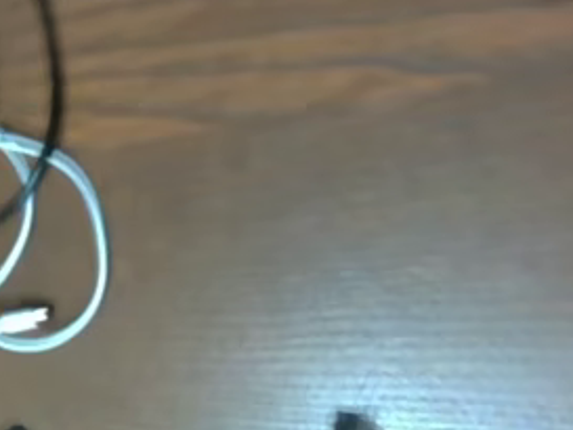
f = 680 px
- In this image, is pixel [435, 175] over 20 centimeters away from the camera? (Y/N)
- Y
- In terms of depth, which comes first from the camera: pixel [9, 233] or pixel [296, 137]?
- pixel [296, 137]
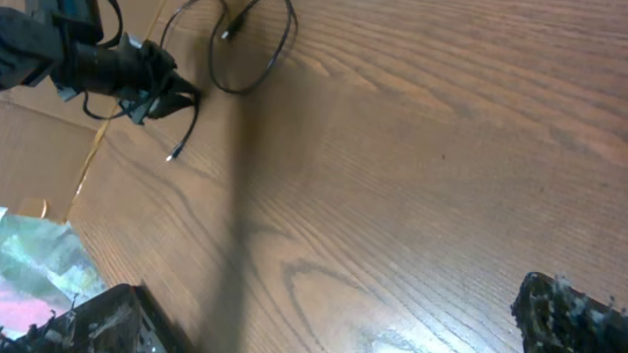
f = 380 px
- In this image, is pixel [291, 31] over 120 centimeters away from the camera? (Y/N)
- N
